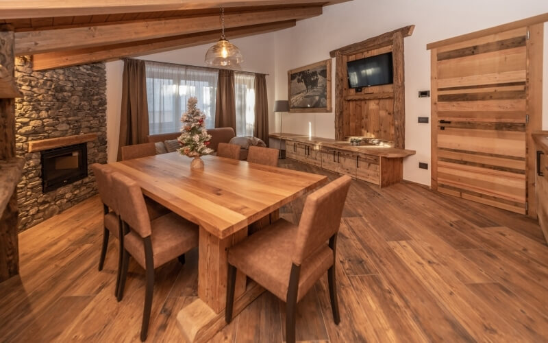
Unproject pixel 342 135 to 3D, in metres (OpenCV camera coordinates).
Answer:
(1.52, -0.80, 5.89)

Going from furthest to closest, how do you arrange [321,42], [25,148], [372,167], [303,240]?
[321,42] → [372,167] → [25,148] → [303,240]

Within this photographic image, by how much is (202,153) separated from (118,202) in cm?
90

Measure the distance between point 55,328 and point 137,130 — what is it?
13.4ft

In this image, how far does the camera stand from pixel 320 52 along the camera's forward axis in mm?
6246

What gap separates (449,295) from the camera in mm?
1797

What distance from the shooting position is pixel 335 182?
136 cm

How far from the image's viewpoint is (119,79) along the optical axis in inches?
192

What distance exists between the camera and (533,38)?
9.76 ft

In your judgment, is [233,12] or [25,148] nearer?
[25,148]

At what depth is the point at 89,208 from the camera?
369 centimetres

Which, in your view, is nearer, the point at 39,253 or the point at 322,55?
the point at 39,253

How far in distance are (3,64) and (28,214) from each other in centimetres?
193

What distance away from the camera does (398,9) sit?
4414 millimetres

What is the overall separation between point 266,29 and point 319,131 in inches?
104

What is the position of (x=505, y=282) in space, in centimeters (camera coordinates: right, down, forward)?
(166, 80, 191)

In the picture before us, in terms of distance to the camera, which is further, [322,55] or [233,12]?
[322,55]

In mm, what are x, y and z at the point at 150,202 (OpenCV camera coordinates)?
(-1106, 273, 2381)

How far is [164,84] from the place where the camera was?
5.57 m

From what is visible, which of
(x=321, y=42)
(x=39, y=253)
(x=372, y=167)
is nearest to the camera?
(x=39, y=253)

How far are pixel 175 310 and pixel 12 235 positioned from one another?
5.00 ft

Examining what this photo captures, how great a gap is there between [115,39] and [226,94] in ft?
12.3

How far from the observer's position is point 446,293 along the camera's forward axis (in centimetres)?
181
